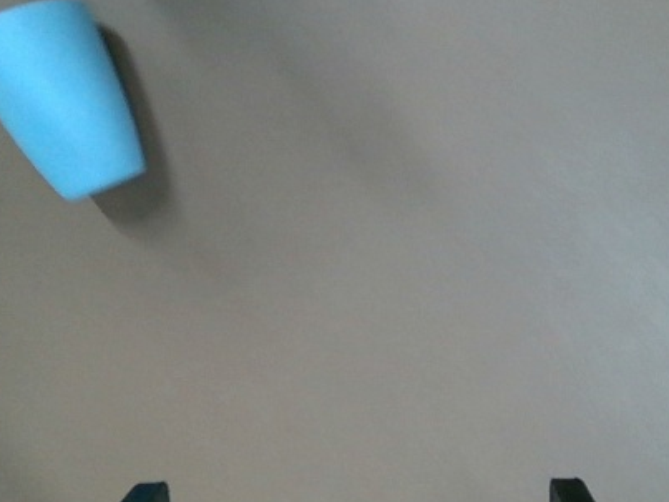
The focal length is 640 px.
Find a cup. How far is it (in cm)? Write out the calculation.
Location: (53, 98)
Endpoints: (13, 6), (93, 194)
Apparent span = sqrt((93 - 13)^2 + (194 - 6)^2) = 204 px
Real span ≈ 11.5 cm
Depth = focal length * real span / apparent span = 640 * 11.5 / 204 = 36.1 cm
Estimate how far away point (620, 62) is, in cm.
39.2
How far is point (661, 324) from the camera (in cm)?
42.3
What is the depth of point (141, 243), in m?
0.456
